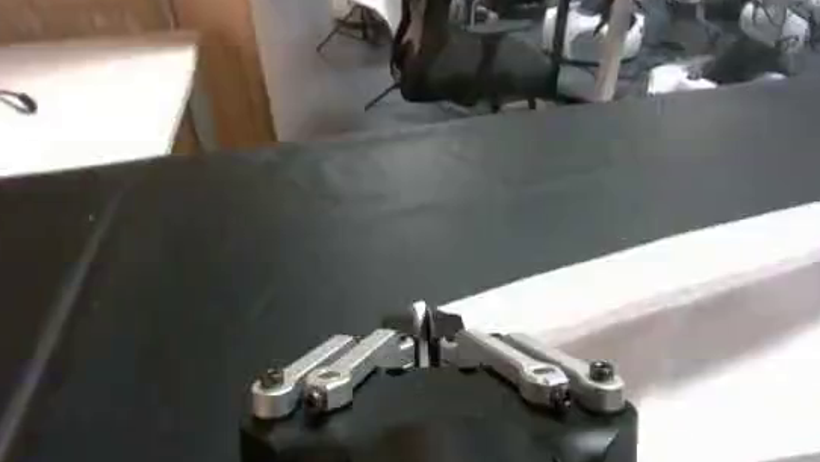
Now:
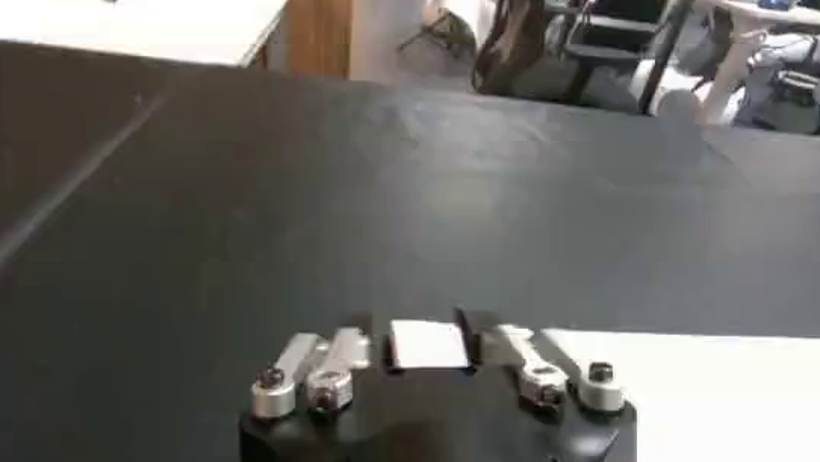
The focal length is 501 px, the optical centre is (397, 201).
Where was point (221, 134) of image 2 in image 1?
[174, 232]
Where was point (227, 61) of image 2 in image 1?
[159, 152]
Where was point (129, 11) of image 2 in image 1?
[49, 118]
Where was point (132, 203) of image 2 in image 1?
[118, 322]
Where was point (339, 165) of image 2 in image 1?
[282, 236]
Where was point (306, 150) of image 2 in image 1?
[251, 228]
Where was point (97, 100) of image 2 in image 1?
[55, 228]
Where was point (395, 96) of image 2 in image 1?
[315, 151]
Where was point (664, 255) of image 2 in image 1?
[553, 247]
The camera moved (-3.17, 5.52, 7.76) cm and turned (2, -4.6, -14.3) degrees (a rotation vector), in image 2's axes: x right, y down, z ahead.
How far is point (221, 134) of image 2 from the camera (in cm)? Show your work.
Match in image 1: (174, 232)
Lens distortion: small
Corrected for the turn = (174, 232) rotated by (-2, 4.6, 14.3) degrees = (217, 199)
Shift in y = 199 - 134 = 65 px
Pixels from centre = 199 - 201 = -2 px
Depth = (focal length * move down - pixels from centre * move ahead) / shift = (501 * 5.52 - (-2) * 7.76) / 65 = (2765.52 - (-15.52)) / 65 = 2781.04 / 65 = 42.8 cm
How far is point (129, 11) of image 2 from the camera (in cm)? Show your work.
Match in image 1: (49, 118)
Lens distortion: small
Corrected for the turn = (49, 118) rotated by (-2, 4.6, 14.3) degrees = (134, 65)
Shift in y = 65 - 11 = 54 px
Pixels from centre = 65 - 201 = -136 px
Depth = (focal length * move down - pixels from centre * move ahead) / shift = (501 * 5.52 - (-136) * 7.76) / 54 = (2765.52 - (-1055.36)) / 54 = 3820.88 / 54 = 70.8 cm
